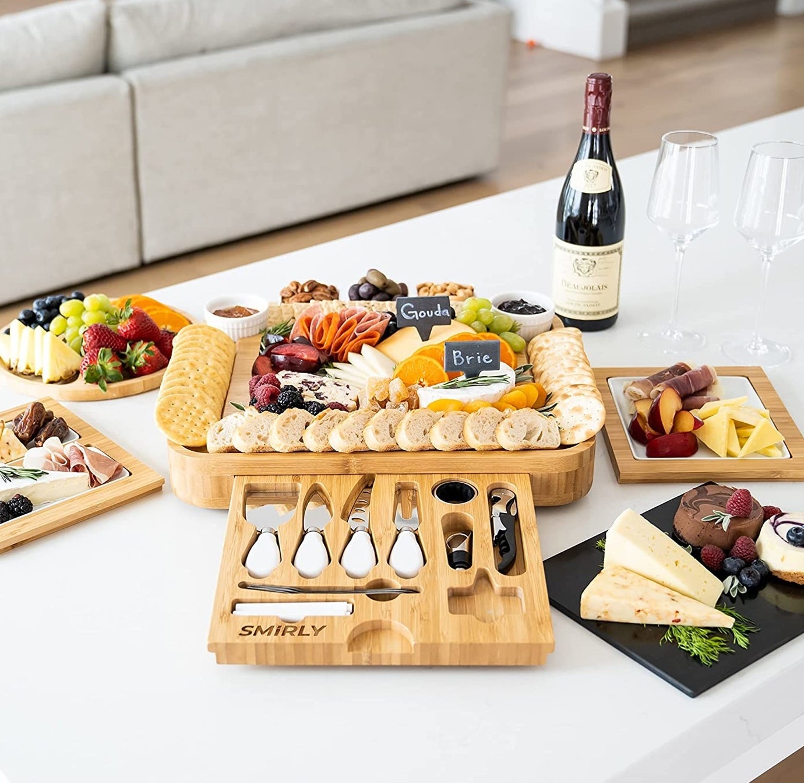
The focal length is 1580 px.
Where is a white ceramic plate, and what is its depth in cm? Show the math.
Location: (704, 452)
Opposite edges: (617, 411), (785, 446)
Size in the image = √((785 − 617)² + (446 − 411)²) = 172 px
True size ≈ 16.9 cm
Depth = focal length × true size / size in the image = 1580 × 16.9 / 172 = 155.2 cm
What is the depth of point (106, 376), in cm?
156.1
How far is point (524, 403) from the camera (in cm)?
142.0
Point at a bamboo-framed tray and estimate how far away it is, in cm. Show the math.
Location: (384, 622)
Opposite edges: (218, 579), (543, 581)
Size in the image = √((543 − 218)² + (581 − 579)²) = 325 px
True size ≈ 25.4 cm
Depth = focal length × true size / size in the image = 1580 × 25.4 / 325 = 123.5 cm
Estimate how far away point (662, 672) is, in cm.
119.5
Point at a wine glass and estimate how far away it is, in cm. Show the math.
Location: (683, 216)
Opposite edges: (671, 353), (691, 130)
Size in the image = √((691 − 671)² + (353 − 130)²) = 224 px
True size ≈ 22.0 cm
Depth = focal length × true size / size in the image = 1580 × 22.0 / 224 = 155.2 cm
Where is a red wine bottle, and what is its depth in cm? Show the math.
Location: (591, 220)
Opposite edges: (584, 329), (598, 73)
Size in the image = √((598 − 584)² + (329 − 73)²) = 256 px
True size ≈ 26.8 cm
Depth = focal length × true size / size in the image = 1580 × 26.8 / 256 = 165.4 cm
